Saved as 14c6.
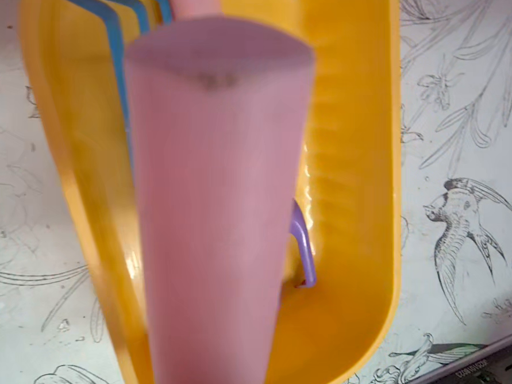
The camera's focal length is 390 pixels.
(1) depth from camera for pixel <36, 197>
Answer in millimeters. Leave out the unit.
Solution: 191
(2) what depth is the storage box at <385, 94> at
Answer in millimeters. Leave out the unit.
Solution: 203
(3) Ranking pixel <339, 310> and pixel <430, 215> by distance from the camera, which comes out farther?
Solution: pixel <430, 215>
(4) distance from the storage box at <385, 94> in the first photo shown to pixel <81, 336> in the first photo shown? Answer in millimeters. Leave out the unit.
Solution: 212
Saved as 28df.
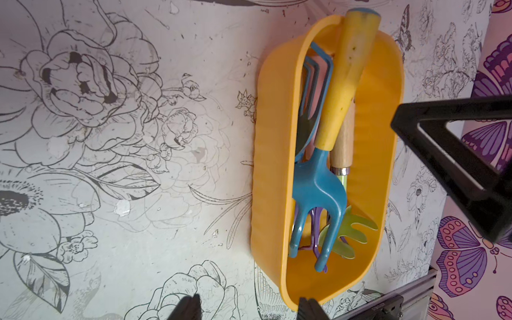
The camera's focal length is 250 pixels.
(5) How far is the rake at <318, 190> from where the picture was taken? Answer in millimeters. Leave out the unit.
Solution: 232
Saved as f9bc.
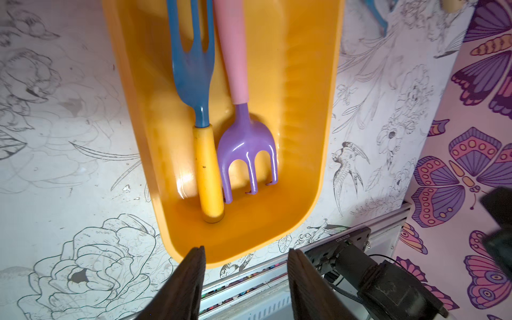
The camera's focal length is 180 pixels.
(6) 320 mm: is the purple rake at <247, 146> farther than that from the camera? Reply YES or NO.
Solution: NO.
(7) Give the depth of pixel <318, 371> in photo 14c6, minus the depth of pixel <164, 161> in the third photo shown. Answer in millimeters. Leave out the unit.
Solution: 77
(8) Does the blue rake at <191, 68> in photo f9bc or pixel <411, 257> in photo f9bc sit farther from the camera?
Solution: pixel <411, 257> in photo f9bc
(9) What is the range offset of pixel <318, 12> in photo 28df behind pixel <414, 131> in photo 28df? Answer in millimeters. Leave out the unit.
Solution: 118
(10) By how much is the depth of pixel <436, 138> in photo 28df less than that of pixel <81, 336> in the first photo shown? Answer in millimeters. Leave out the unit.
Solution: 68
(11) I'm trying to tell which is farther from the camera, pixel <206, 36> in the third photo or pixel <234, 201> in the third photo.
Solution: pixel <234, 201> in the third photo
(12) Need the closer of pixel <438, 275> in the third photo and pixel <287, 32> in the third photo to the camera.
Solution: pixel <287, 32> in the third photo
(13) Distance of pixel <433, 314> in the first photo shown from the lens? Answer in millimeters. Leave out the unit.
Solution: 381
